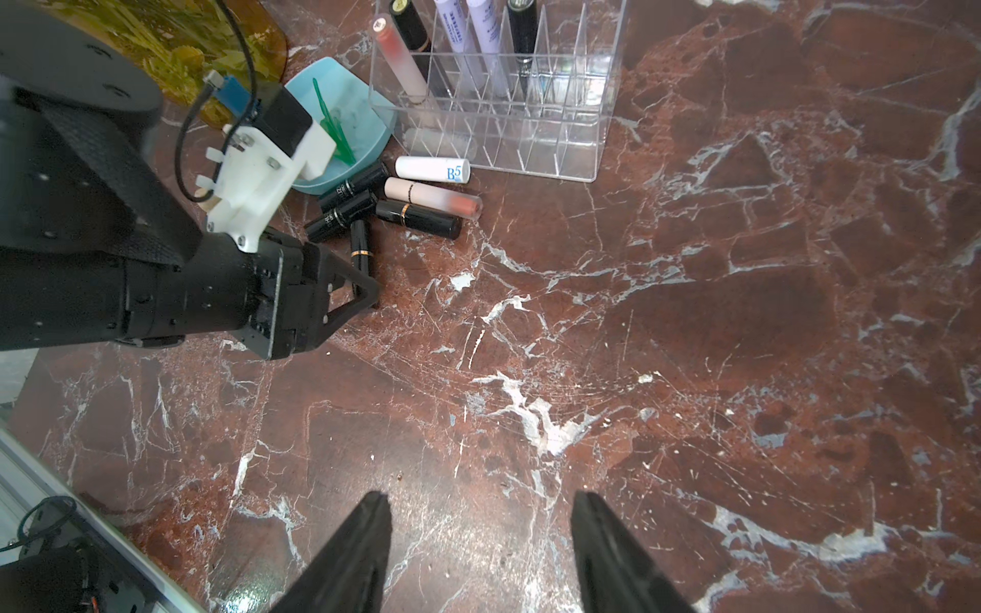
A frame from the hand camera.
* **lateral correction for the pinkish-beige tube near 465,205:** left
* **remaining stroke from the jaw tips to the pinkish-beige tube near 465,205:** 0.235 m
